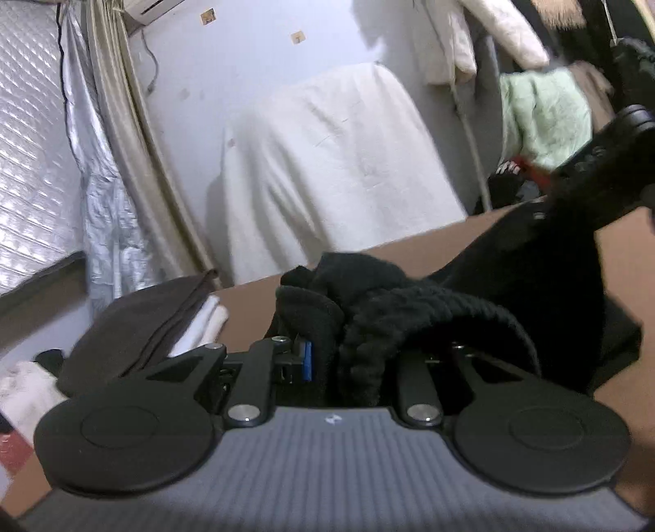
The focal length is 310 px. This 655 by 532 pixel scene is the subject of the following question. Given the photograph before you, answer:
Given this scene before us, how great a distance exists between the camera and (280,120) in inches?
34.98

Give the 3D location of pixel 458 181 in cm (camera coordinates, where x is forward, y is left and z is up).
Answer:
(103.7, -46.8, 31.1)

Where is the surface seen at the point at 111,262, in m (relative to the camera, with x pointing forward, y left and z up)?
(0.993, 0.879, 0.010)

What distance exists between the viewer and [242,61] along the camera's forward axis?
3.435 ft

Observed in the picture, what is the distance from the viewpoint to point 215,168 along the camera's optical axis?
4.022 feet

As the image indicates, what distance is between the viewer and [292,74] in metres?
1.04

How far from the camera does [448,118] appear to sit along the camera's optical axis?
98.9cm

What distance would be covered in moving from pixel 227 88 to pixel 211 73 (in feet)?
0.41

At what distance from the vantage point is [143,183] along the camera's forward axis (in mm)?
1079

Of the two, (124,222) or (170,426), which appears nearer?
(170,426)

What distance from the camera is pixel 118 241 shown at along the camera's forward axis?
1.02 metres

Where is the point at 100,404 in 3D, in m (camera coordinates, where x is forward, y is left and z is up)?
(0.054, 0.057, -0.035)

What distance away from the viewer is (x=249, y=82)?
1.07 m

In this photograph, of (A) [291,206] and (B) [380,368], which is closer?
(B) [380,368]

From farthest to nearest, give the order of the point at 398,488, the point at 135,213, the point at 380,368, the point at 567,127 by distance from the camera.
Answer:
the point at 135,213
the point at 567,127
the point at 380,368
the point at 398,488

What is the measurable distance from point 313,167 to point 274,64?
0.58 m

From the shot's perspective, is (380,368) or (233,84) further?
(233,84)

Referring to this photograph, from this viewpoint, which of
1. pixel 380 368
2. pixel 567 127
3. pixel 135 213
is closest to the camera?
pixel 380 368

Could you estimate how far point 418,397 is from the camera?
0.07m

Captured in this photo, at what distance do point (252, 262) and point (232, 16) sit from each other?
1108mm

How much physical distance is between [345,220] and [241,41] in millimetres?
936

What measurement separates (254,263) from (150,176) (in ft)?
2.12

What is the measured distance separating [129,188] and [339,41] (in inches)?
41.05
